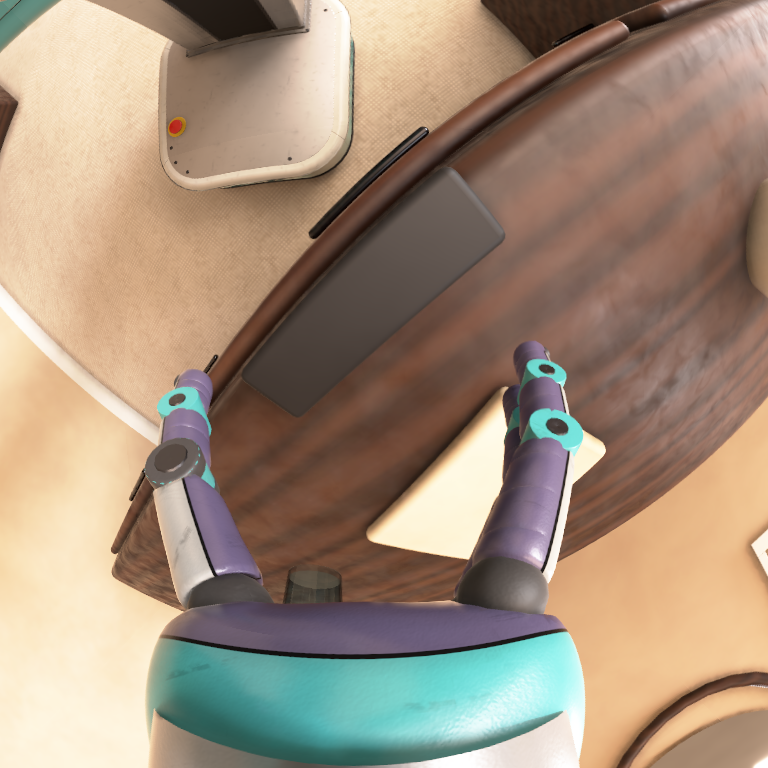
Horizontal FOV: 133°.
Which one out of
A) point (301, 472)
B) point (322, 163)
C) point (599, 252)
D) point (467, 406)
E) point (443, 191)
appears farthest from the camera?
point (322, 163)

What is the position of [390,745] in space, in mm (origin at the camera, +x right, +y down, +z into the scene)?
(1, 36, 18)

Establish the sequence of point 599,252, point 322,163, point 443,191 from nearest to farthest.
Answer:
point 443,191 < point 599,252 < point 322,163

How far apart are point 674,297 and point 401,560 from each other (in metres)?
0.384

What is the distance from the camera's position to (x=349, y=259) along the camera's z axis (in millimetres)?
154

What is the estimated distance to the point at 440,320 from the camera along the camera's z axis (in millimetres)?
187

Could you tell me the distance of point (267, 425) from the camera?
0.226m

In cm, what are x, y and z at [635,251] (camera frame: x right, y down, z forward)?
(16.4, -8.6, 16.0)

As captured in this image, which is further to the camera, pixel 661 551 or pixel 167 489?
pixel 661 551

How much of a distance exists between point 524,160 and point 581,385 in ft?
0.535

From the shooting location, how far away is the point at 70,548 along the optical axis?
0.640 m

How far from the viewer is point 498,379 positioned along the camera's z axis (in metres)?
0.212

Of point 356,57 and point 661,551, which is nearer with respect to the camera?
point 356,57

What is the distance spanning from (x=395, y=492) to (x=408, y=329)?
0.497 feet

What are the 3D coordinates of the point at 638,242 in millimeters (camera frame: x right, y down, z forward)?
(165, -92, 156)

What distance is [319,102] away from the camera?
47.5cm

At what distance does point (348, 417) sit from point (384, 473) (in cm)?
6.5

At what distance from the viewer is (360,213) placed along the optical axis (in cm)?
19.5

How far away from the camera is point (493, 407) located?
20.9 centimetres

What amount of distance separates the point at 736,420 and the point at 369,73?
1.066 meters

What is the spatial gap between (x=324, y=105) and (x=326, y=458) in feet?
2.132

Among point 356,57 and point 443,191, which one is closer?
point 443,191

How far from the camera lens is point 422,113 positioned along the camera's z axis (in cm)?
67.0
